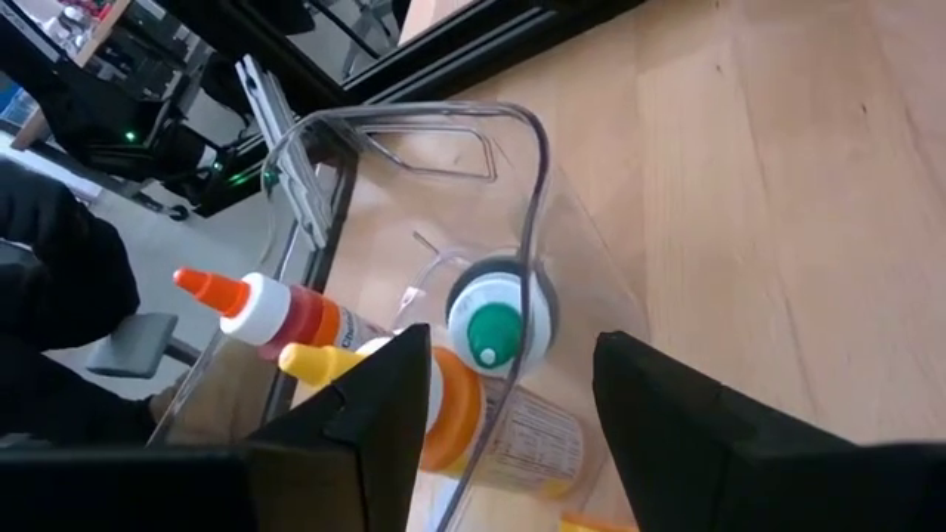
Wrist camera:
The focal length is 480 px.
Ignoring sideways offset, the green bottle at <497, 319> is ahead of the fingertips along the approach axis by 0.014 metres.
